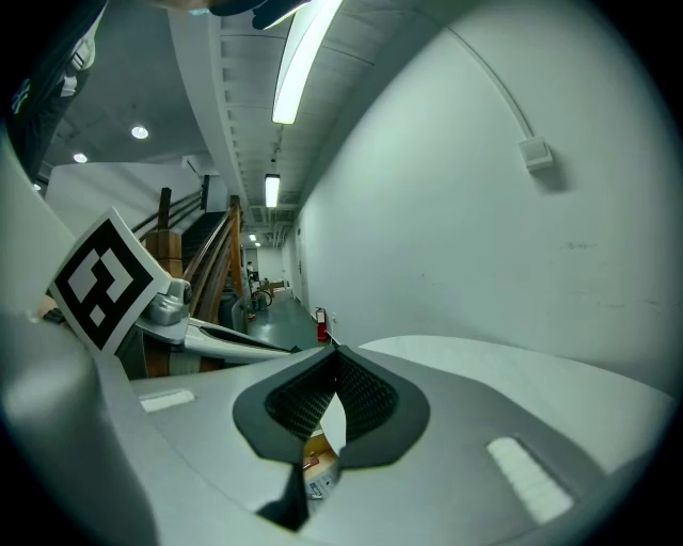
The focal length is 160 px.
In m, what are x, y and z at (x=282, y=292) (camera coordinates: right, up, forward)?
(-1.645, -0.665, 4.468)

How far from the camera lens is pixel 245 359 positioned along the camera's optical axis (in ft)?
0.303

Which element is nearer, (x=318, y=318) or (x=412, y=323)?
(x=412, y=323)

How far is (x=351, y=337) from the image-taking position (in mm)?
1445

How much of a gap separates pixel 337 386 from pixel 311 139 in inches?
91.22

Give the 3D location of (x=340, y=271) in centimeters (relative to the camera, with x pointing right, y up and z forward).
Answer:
(1.3, -1.8, 156.5)

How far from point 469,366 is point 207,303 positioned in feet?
6.060

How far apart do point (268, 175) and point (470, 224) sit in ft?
7.555

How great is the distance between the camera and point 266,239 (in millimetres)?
4335

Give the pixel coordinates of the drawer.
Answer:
(315,455)

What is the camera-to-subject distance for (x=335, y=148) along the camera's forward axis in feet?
4.678

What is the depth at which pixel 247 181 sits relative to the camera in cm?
244.1

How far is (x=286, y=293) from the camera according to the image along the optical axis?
177.12 inches

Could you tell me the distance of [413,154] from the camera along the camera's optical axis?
2.084 feet

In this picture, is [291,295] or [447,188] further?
[291,295]

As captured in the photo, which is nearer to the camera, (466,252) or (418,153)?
(466,252)

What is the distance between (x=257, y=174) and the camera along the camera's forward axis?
2.280m

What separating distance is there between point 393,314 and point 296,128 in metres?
2.079
